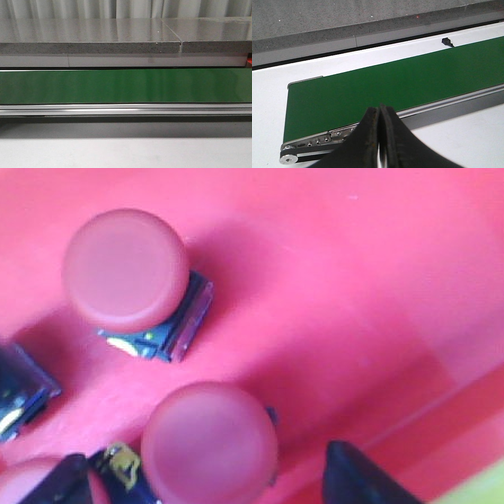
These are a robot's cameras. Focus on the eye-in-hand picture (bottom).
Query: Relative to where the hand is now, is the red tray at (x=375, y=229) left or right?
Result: Right.
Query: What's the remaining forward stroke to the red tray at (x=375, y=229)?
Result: Approximately 0.140 metres.
